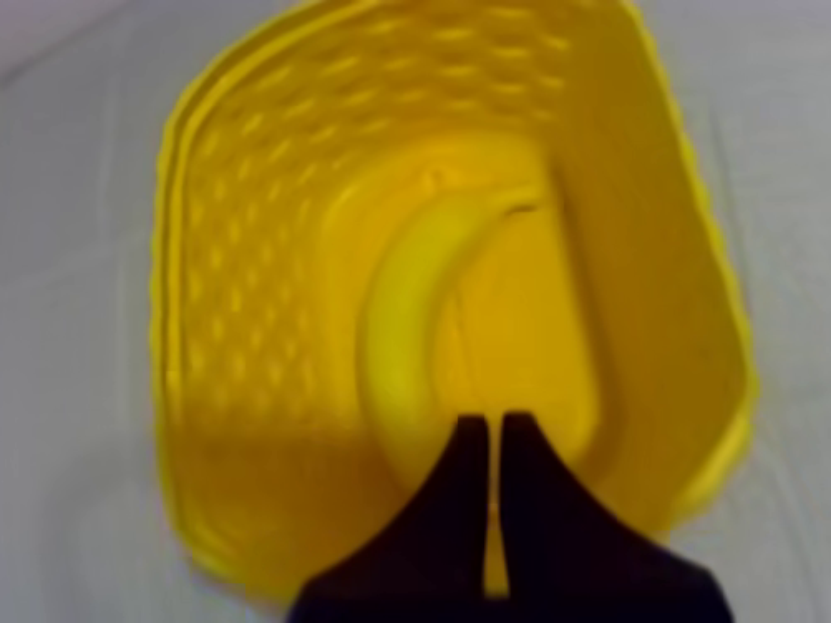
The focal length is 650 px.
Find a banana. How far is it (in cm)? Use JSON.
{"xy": [435, 246], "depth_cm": 30.8}
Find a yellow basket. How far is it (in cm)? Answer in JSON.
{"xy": [374, 91], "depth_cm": 28.2}
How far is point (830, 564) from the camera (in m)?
0.244
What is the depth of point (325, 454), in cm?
27.0
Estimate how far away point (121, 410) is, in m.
0.333
